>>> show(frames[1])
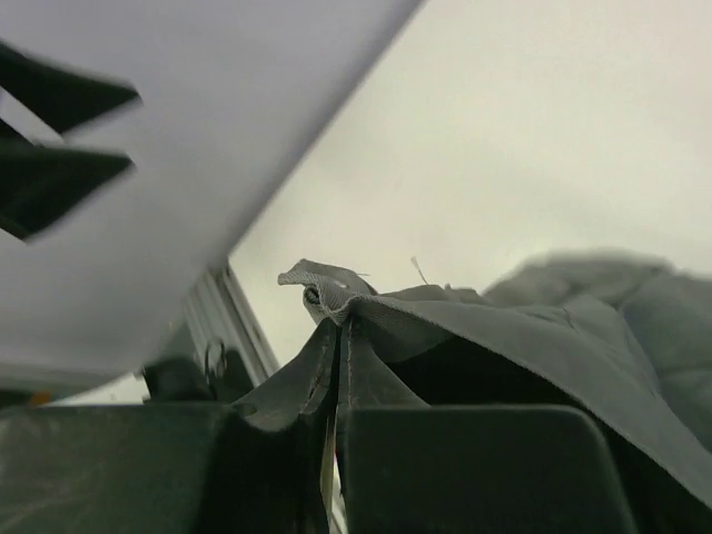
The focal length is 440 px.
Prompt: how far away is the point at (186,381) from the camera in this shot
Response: 529 mm

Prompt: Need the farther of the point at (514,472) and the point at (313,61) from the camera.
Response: the point at (313,61)

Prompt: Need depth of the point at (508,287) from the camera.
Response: 434 mm

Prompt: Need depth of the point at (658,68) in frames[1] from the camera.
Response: 423 mm

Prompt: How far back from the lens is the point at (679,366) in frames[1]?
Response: 313 mm

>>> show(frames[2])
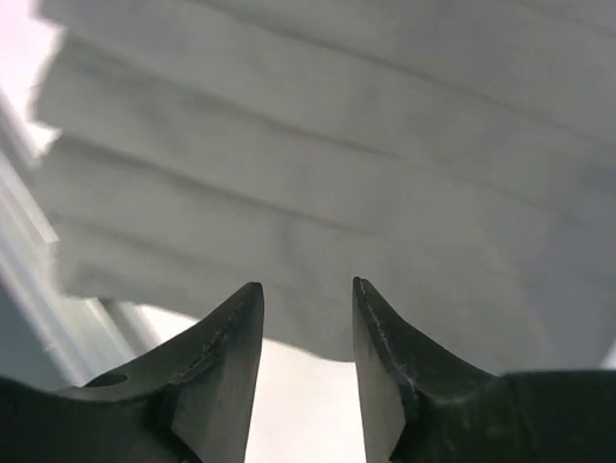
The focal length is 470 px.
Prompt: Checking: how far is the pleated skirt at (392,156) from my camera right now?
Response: 255 mm

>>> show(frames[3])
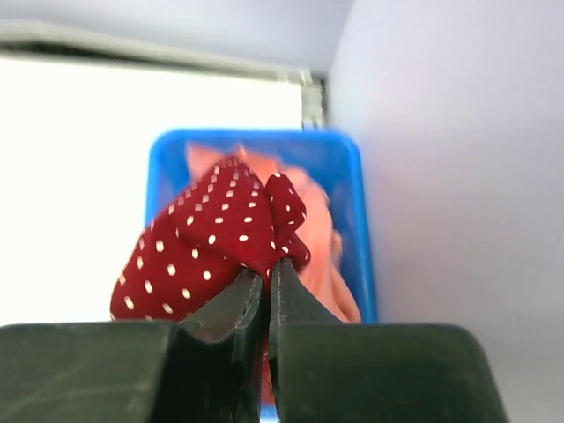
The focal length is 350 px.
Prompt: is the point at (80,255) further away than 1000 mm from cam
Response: no

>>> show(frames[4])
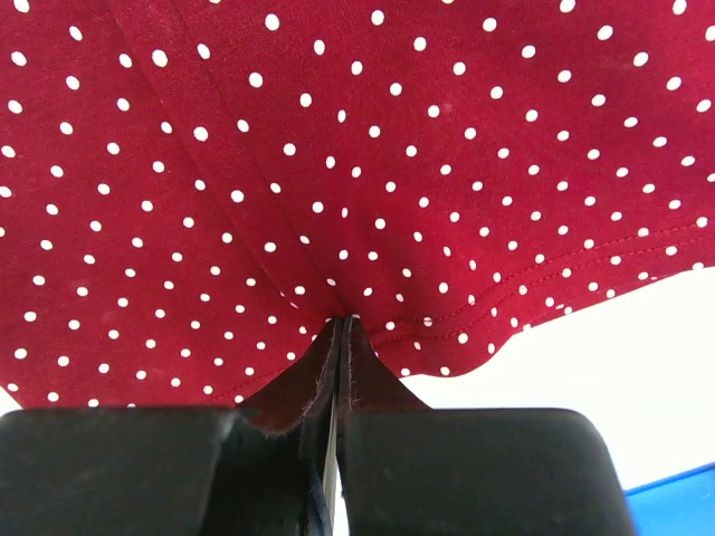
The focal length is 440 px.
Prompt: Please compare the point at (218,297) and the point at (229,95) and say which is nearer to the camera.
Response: the point at (229,95)

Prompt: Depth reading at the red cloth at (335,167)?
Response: 130 mm

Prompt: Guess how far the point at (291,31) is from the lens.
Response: 111 mm

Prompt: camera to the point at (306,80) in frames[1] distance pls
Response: 682 mm

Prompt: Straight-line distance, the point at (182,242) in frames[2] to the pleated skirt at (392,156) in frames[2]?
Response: 168 mm

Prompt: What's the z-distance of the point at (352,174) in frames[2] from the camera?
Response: 268 mm

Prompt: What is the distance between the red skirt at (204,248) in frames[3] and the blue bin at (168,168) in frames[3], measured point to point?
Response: 399 mm

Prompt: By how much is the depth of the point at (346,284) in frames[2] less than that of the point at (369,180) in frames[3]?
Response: 213 mm

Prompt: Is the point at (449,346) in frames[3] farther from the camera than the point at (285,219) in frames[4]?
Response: no

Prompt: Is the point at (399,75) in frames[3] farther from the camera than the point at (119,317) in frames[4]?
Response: yes

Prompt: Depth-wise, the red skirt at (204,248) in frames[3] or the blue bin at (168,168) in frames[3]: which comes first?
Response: the red skirt

